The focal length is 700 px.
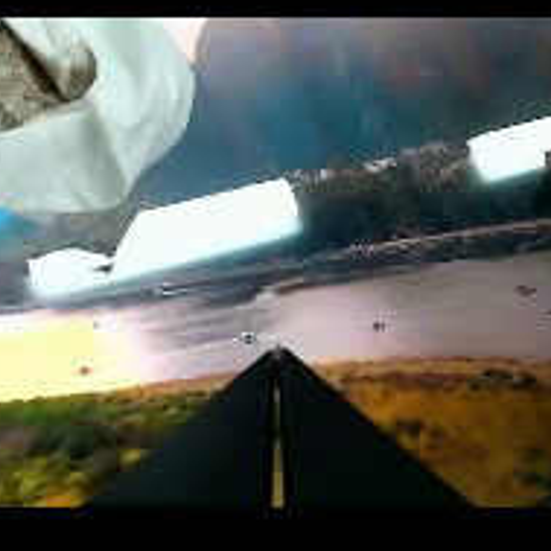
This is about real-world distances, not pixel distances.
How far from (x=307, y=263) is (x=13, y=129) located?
284 mm

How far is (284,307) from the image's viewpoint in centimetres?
63.1

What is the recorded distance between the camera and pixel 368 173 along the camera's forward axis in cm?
70.8

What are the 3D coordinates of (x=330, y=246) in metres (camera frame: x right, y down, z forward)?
(0.053, -0.028, 0.673)

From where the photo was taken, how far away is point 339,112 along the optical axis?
71.1 centimetres

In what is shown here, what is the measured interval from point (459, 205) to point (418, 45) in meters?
0.182

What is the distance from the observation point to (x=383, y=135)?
0.722 meters

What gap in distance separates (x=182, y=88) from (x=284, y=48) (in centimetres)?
14.5

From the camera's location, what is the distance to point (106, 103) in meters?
0.504

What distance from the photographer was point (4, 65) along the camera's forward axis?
0.524m

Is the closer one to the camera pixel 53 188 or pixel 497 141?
pixel 53 188

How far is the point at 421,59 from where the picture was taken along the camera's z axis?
75.5 centimetres

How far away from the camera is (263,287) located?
0.634 m

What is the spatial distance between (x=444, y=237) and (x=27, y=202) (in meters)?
0.402

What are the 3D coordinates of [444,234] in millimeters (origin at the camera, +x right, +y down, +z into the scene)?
(171, -41, 712)

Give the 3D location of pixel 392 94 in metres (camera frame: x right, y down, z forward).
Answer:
(0.122, -0.189, 0.734)

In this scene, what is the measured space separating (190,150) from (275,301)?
6.43 inches

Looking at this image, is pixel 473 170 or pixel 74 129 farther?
pixel 473 170

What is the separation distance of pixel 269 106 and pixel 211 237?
5.96 inches

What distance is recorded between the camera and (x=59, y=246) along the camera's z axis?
23.08 inches
